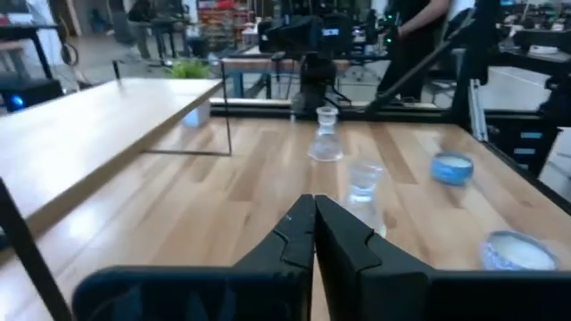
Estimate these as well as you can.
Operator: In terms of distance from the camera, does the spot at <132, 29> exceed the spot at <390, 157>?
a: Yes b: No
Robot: a: Yes
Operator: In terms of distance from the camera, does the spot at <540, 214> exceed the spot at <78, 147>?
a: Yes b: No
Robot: a: Yes
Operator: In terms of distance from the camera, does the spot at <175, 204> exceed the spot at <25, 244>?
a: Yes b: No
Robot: a: Yes
